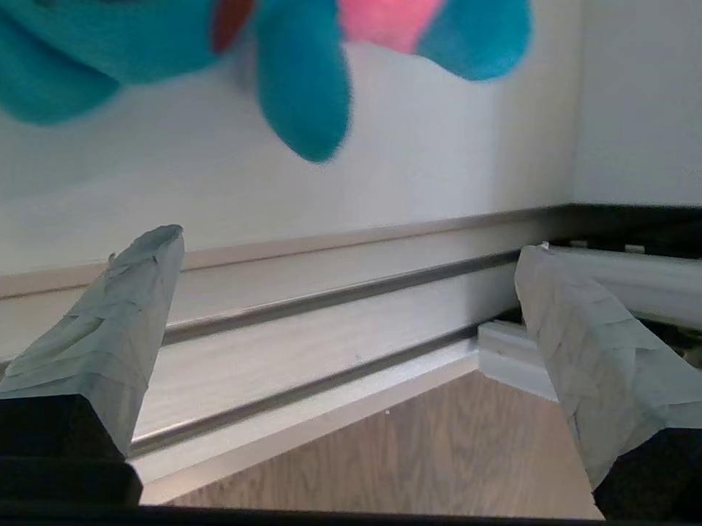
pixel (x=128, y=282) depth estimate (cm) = 10.4
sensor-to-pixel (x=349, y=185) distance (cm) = 22.1
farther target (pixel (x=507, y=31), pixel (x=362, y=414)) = pixel (x=362, y=414)
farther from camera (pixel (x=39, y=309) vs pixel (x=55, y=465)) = pixel (x=39, y=309)
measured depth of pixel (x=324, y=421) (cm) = 23.8
